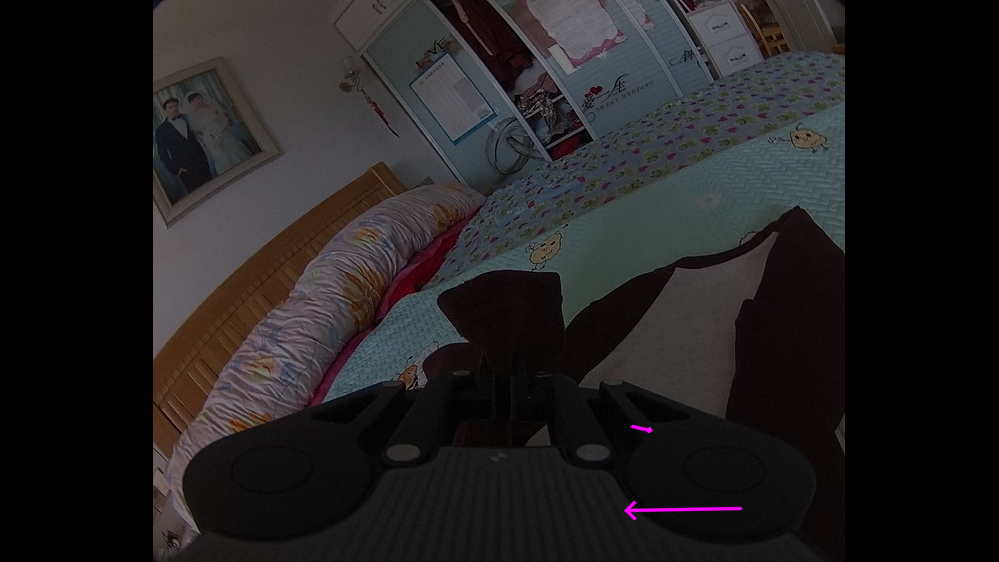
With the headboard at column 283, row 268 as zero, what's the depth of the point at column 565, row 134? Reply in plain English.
With the headboard at column 283, row 268 set to zero depth, the point at column 565, row 134 sits at 3.3 feet.
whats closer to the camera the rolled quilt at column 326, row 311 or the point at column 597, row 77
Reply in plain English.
Of the rolled quilt at column 326, row 311 and the point at column 597, row 77, the shallower in depth is the rolled quilt at column 326, row 311.
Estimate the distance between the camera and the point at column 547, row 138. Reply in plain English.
Measured from the camera, the point at column 547, row 138 is 7.0 feet away.
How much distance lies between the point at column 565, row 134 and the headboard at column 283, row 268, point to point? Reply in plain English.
The real-world distance between the point at column 565, row 134 and the headboard at column 283, row 268 is approximately 6.4 feet.
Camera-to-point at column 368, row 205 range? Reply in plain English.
The estimated depth of the point at column 368, row 205 from the camera is 5.0 feet.
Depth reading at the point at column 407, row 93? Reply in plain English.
The camera's distance to the point at column 407, row 93 comes out to 6.9 feet.
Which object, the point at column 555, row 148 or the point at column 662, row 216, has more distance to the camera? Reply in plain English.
For the point at column 555, row 148 versus the point at column 662, row 216, the deeper object is the point at column 555, row 148.
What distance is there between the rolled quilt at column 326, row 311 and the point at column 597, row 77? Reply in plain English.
The straight-line distance between the rolled quilt at column 326, row 311 and the point at column 597, row 77 is 6.6 feet.
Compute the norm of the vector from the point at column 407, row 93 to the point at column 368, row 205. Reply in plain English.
The distance from the point at column 407, row 93 to the point at column 368, row 205 is 4.1 feet.
